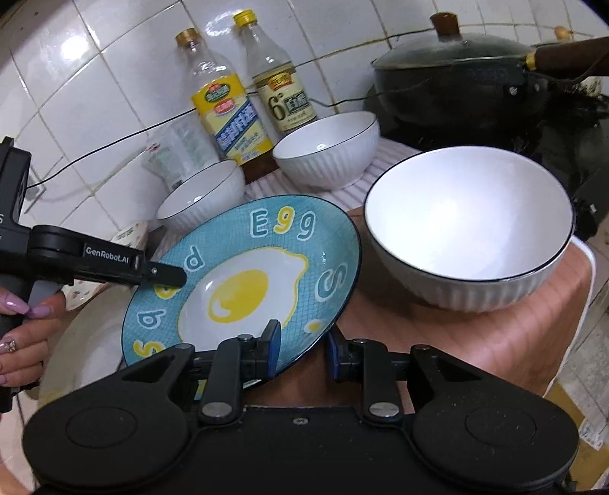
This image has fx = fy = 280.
The distance of the pale plate seen at (x=91, y=343) from the blue egg plate seen at (x=247, y=282) is about 0.23 metres.
Of the two, the blue egg plate seen at (x=247, y=282) and the pale plate seen at (x=91, y=343), the farther is the pale plate.
The depth at the spot at (x=110, y=189) is 0.41 metres.
Measured from the camera, the spot at (x=242, y=59) is 0.35 metres away.
The direct distance between the spot at (x=387, y=60) and the spot at (x=110, y=189) works out to 0.49 metres.
